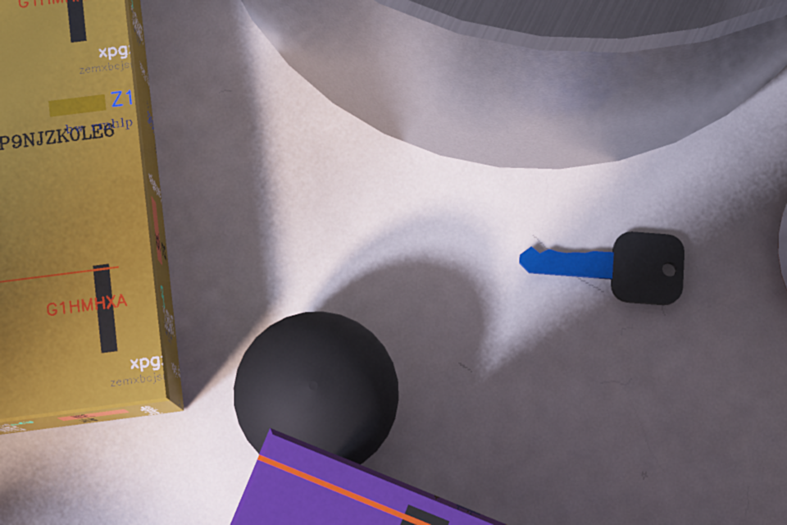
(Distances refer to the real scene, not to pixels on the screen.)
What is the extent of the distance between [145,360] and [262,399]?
33mm

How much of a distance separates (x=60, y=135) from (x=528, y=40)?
5.55 inches

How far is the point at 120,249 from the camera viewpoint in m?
0.407

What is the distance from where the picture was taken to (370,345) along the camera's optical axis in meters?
0.402

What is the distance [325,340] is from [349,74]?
6.8 cm

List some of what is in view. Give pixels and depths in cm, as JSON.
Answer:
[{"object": "key", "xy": [621, 267], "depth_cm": 43.7}]

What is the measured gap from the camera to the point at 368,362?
39.7 cm

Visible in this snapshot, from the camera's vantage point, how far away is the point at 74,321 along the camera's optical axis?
0.403 m

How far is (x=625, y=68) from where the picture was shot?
0.344m

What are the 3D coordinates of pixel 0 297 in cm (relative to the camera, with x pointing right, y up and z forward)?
(-10.0, -0.9, 40.4)

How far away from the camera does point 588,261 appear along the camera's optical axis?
1.435 feet

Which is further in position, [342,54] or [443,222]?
[443,222]

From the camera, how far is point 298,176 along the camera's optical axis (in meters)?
0.443

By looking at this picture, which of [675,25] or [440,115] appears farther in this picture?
[675,25]

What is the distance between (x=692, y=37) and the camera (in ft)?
1.088

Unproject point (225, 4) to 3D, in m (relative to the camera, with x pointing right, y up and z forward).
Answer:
(-0.048, 0.073, 0.452)

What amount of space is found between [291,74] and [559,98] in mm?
105
